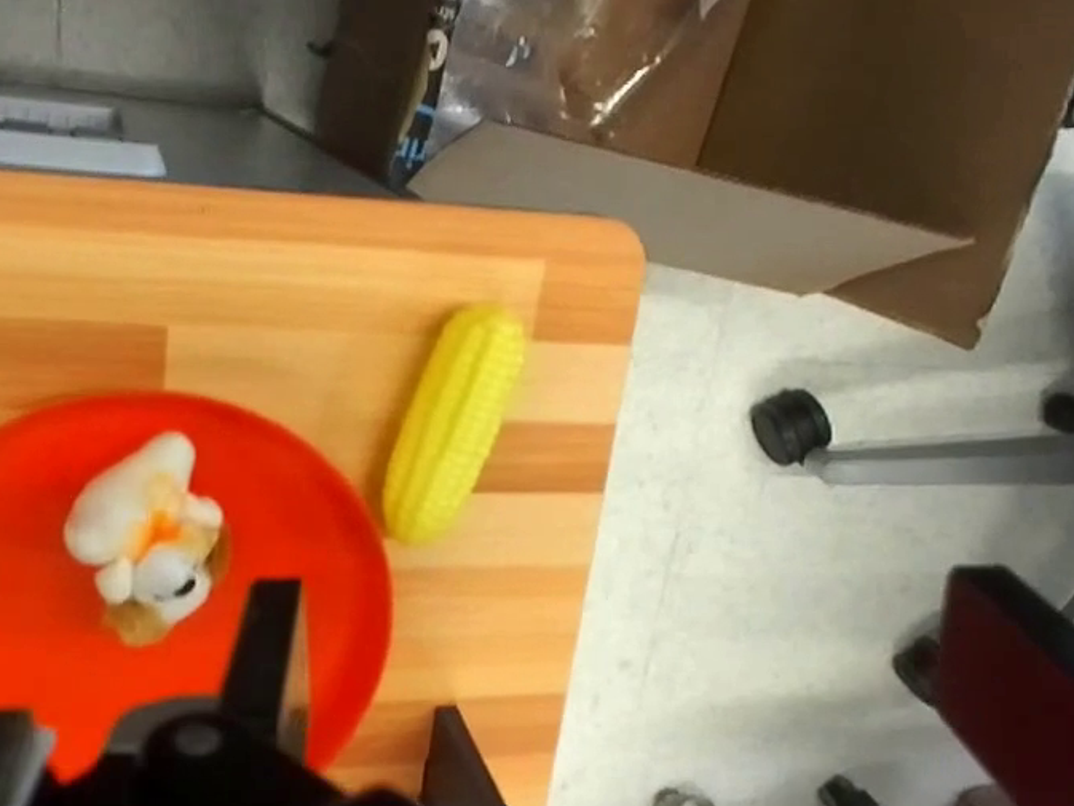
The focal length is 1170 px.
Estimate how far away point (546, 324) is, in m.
0.43
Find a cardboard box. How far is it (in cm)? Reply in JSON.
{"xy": [822, 155], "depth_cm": 86.6}
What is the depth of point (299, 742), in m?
0.14
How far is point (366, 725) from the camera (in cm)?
47.4
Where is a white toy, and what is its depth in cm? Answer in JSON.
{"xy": [142, 535], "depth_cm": 37.7}
